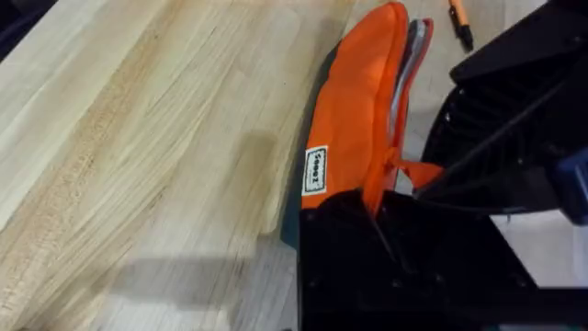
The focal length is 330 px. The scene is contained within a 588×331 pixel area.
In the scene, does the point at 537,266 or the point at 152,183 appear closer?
the point at 152,183

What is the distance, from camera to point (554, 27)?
5.54 inches

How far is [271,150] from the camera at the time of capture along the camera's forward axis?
0.988ft

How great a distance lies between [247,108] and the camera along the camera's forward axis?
0.313 m

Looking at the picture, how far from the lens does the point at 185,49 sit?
326mm

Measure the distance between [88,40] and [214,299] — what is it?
0.855ft

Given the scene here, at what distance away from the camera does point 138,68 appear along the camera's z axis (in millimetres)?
310

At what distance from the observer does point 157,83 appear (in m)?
0.307

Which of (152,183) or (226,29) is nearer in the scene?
(152,183)

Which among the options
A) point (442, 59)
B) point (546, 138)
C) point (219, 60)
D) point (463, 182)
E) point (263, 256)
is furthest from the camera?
point (442, 59)

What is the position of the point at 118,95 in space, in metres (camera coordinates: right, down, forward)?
(-0.154, -0.065, 0.297)

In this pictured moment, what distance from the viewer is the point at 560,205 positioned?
0.370ft

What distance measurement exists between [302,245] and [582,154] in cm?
10.2

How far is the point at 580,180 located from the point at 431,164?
64 millimetres

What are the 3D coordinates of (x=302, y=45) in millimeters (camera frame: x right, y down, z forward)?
(12, -129, 351)

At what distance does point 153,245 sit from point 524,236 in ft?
1.068

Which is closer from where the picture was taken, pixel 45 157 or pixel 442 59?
pixel 45 157

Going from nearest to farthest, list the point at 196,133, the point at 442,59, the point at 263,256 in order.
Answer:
the point at 263,256 < the point at 196,133 < the point at 442,59

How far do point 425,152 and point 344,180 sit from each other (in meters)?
0.050

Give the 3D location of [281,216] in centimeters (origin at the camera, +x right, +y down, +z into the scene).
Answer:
(-0.8, 4.0, 28.1)

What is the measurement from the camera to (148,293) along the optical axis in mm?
243

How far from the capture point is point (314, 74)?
1.115 ft

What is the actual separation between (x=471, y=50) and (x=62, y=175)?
43.1 cm
